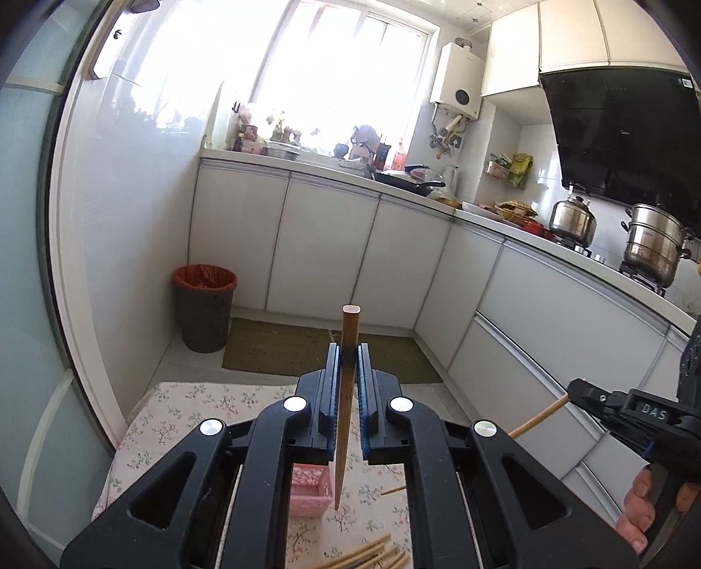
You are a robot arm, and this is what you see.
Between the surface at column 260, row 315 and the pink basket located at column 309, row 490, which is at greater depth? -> The surface at column 260, row 315 is farther.
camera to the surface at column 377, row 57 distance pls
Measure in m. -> The camera is 1.386 m from the surface at column 377, row 57.
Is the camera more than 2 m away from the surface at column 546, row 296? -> No
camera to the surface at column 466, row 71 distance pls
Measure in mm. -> Estimated at 1253 mm.
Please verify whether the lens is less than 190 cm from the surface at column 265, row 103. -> Yes
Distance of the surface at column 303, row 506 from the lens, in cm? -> The camera is 28.9 cm from the surface at column 303, row 506.
